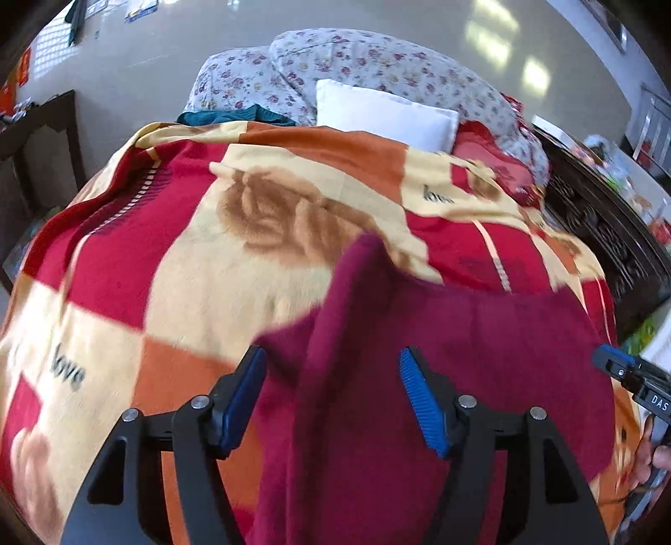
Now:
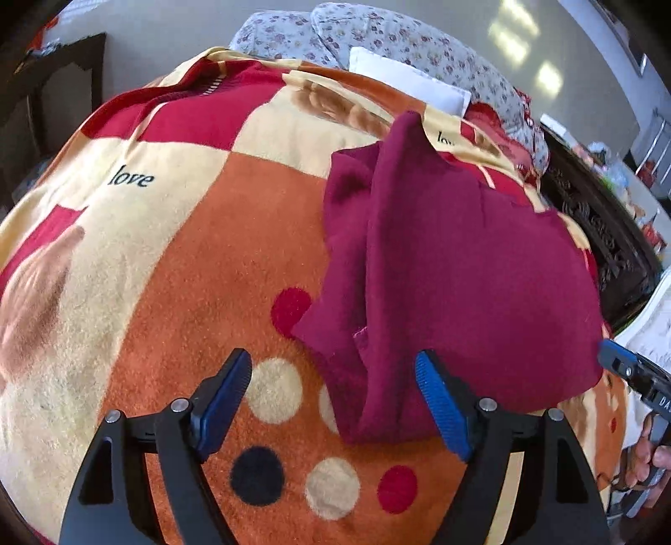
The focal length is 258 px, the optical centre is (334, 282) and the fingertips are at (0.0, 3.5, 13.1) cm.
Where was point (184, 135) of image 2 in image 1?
[102, 303]
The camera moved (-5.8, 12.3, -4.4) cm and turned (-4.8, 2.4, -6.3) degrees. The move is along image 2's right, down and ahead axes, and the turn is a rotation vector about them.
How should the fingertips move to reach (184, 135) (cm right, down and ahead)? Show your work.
In image 1: (102, 303)
Lens distortion: too large to triangulate
Estimated depth ≈ 18.3 cm
Right of the camera ≈ -14.0 cm
Down from the camera ≈ -13.8 cm
From the fingertips = (right, down, depth) − fingertips = (-14.0, -13.8, 18.3) − (0.0, 3.5, 13.1) = (-14.0, -17.3, 5.2) cm
Between the fingers? no
